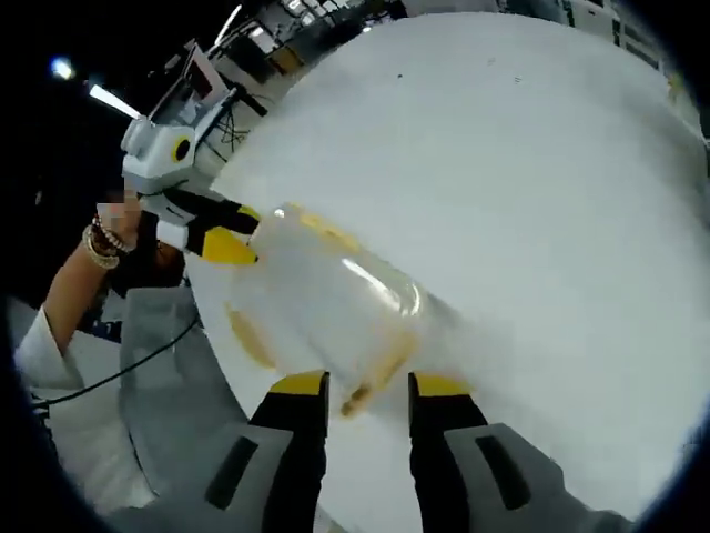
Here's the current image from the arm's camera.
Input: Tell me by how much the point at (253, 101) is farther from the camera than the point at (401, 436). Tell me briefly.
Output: Something like 51.5 centimeters.
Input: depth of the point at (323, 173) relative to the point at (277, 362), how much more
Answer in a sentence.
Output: It's 7.2 centimeters deeper.
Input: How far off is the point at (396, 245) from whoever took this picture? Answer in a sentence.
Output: It's roughly 21.5 centimeters from the lens.
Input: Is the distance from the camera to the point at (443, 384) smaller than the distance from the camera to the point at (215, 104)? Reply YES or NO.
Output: YES.
